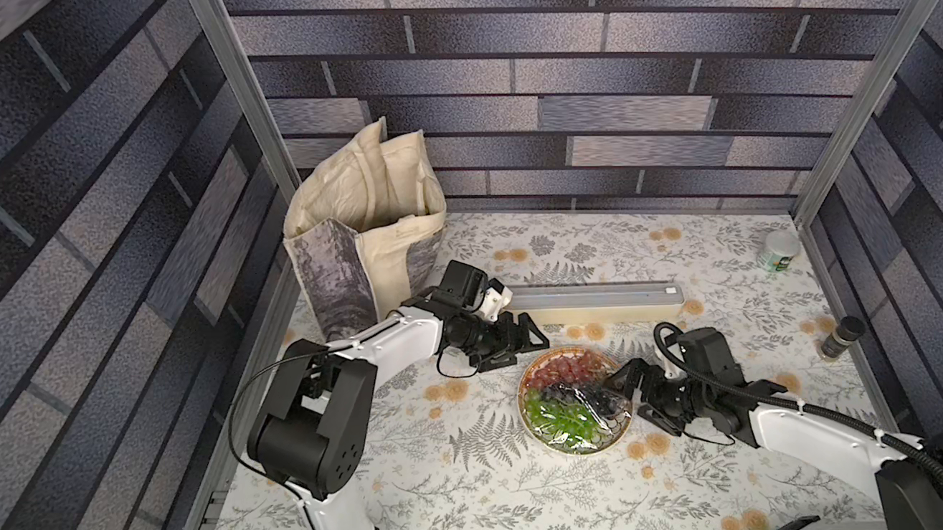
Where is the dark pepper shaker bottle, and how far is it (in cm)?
(852, 327), 91.8 cm
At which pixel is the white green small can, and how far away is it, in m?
(781, 247), 1.085 m
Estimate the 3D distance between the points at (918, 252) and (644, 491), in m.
0.628
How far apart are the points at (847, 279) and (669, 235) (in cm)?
38.0
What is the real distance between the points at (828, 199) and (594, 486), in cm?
85.1
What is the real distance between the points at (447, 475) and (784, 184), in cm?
98.0
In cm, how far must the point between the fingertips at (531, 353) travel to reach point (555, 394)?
8.1
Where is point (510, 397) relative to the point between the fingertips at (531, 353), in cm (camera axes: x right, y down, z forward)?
-3.9, 8.6, 3.0
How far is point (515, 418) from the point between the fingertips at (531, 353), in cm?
11.7
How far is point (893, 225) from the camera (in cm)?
96.8
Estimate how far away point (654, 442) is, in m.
0.894
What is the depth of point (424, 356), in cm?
68.6
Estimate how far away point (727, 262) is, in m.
1.151
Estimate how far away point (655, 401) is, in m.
0.789
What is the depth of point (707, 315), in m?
1.060
